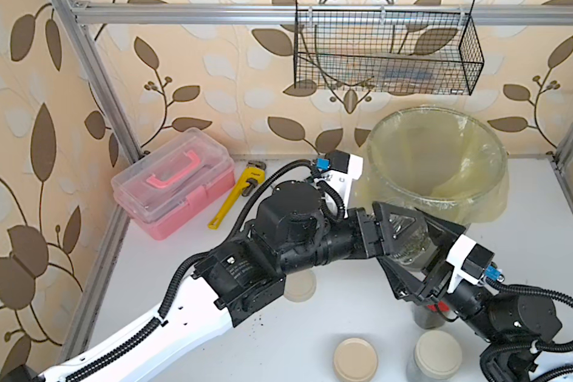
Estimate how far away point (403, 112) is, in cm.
92.9
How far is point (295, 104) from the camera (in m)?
1.127
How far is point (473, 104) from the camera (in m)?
1.131
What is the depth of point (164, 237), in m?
1.076
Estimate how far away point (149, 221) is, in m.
1.009
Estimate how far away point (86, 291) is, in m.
1.036
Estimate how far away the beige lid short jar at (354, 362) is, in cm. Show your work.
Actual size ≈ 8.2 cm
Edges: (332, 362), (377, 362)
Size in pixels = 377 - 332 = 45 px
Focal length ≈ 450 px
Depth = focal length * actual size / size in pixels = 450 * 8.2 / 45 = 82.0 cm
